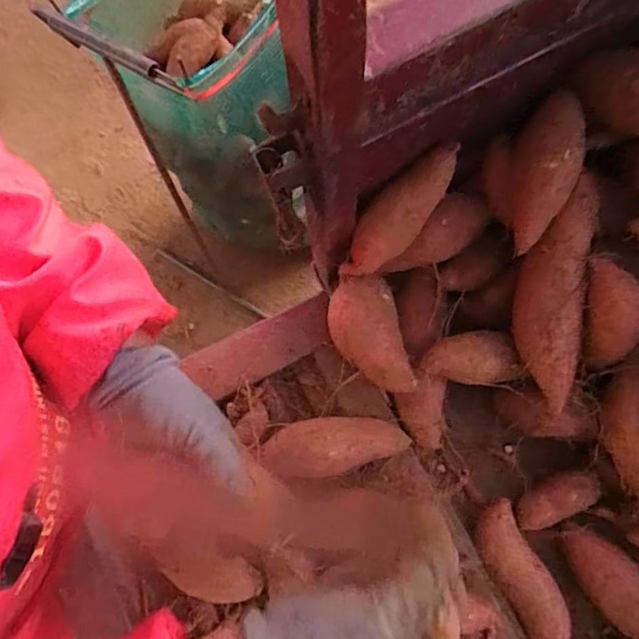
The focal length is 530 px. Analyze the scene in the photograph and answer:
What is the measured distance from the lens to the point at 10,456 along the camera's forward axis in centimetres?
21.9

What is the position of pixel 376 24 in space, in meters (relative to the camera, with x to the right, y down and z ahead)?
(0.030, -0.157, 0.284)

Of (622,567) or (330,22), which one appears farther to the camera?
(622,567)

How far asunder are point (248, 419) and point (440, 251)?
244 mm

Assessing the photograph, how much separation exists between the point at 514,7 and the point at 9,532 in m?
0.360

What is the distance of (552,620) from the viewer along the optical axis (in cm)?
49.6

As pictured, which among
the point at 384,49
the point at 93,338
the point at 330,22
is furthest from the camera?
the point at 93,338

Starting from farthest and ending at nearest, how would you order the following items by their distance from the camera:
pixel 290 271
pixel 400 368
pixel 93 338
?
pixel 290 271 > pixel 400 368 > pixel 93 338

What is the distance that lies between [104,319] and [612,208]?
422mm

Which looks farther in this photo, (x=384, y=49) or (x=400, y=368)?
(x=400, y=368)

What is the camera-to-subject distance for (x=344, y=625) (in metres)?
0.286

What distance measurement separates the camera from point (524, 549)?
0.516 metres

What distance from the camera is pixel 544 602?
0.500 m

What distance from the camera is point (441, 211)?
0.497 metres

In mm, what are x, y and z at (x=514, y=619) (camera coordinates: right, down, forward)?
(186, 287, 508)

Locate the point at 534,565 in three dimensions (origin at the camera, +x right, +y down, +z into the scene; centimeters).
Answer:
(20.7, 23.7, 51.3)

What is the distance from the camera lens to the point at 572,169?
430 mm

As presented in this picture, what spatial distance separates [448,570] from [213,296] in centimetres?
110.0

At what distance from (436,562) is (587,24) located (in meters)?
0.375

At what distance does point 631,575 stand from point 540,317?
0.865 ft

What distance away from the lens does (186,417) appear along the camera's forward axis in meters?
0.349

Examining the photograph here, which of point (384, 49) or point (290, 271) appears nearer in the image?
point (384, 49)

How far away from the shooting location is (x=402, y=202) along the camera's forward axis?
0.448 meters
